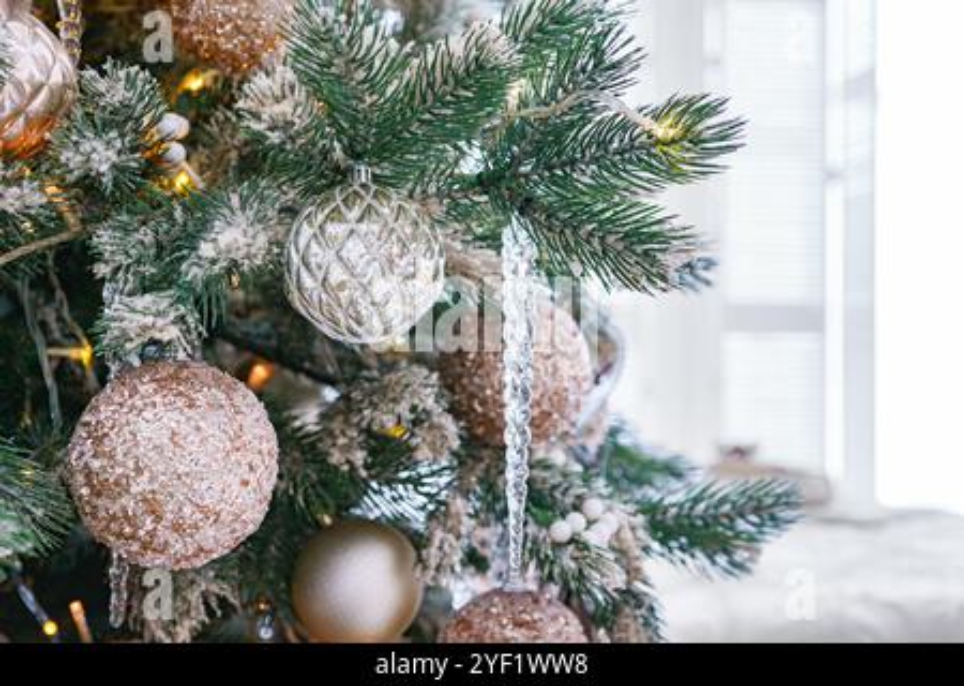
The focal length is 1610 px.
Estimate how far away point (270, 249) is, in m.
0.67
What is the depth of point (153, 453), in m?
0.65
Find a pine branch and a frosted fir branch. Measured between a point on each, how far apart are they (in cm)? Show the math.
Pine branch: at (607, 239), depth ≈ 66.1 cm
Frosted fir branch: at (720, 524), depth ≈ 87.2 cm
Difference across the image ≈ 16.0 cm
Depth difference = 87.2 - 66.1 = 21.1 cm
Distance = sqrt(difference across the image^2 + depth difference^2) = sqrt(16.0^2 + 21.1^2) = 26.5 cm
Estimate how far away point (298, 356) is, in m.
0.85
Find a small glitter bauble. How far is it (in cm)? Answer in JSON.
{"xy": [172, 464], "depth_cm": 64.9}
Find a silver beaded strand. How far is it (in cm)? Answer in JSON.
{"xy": [515, 384], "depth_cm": 70.5}
